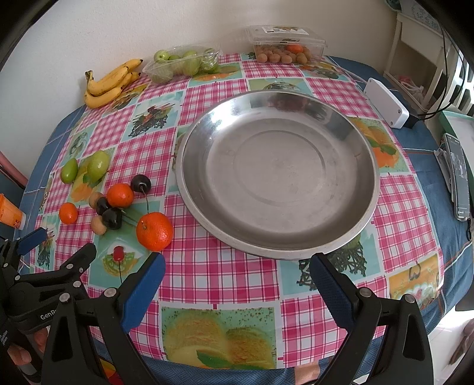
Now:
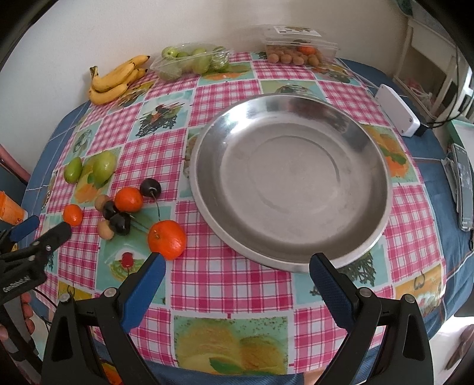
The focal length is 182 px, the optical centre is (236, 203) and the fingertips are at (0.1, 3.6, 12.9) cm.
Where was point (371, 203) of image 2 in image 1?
[358, 192]
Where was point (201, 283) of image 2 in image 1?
[188, 274]
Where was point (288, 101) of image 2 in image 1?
[271, 97]
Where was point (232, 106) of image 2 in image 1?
[218, 104]
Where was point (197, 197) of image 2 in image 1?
[183, 191]
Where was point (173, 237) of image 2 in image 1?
[159, 227]
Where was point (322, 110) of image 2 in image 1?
[307, 103]
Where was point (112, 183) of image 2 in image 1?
[106, 181]
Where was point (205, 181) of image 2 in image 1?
[191, 176]
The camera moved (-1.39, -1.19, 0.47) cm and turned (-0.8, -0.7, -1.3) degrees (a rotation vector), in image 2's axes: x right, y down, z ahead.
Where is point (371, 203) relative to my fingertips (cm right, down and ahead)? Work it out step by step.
In image 1: (358, 192)
Lens distortion: too large to triangulate
Depth by eye ≈ 16.8 cm
Right of the camera ≈ 15.7 cm
Down from the camera ≈ 0.0 cm
From the fingertips = (right, down, depth) - fingertips = (15.7, 0.0, 16.8) - (0.1, 3.6, 12.9) = (15.6, -3.6, 3.9) cm
Between the fingers? no
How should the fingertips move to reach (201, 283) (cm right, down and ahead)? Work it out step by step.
In image 1: (188, 274)
Lens distortion: too large to triangulate
Depth by eye ≈ 16.9 cm
Right of the camera ≈ -3.5 cm
Down from the camera ≈ 8.1 cm
From the fingertips = (right, down, depth) - fingertips = (-3.5, 8.1, 16.9) - (0.1, 3.6, 12.9) = (-3.6, 4.5, 4.0) cm
Between the fingers? no
